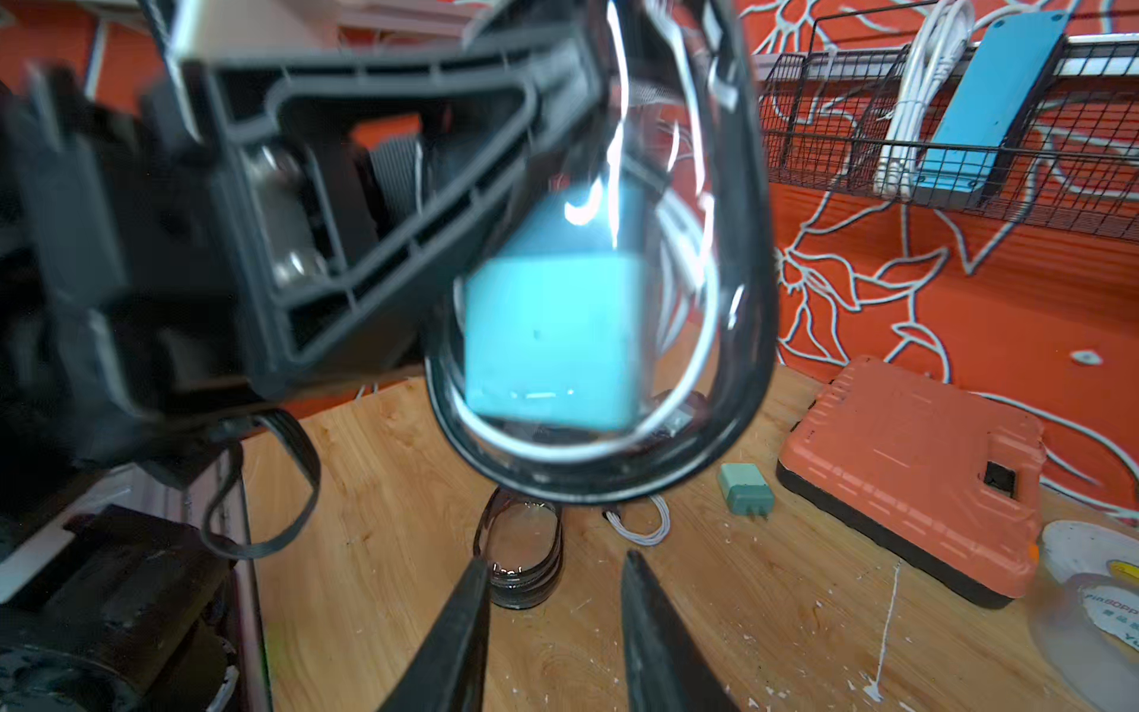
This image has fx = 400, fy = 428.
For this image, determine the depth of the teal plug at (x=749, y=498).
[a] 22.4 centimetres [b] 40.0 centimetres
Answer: b
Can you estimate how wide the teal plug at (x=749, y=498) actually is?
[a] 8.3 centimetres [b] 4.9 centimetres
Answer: b
